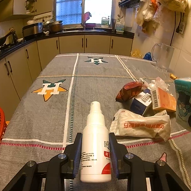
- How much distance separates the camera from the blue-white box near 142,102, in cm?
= 20.6
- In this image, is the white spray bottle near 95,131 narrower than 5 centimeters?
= yep
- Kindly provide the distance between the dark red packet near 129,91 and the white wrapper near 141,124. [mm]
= 71
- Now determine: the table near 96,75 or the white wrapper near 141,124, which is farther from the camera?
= table
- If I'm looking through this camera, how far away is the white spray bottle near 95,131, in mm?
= 106
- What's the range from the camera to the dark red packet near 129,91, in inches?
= 8.0
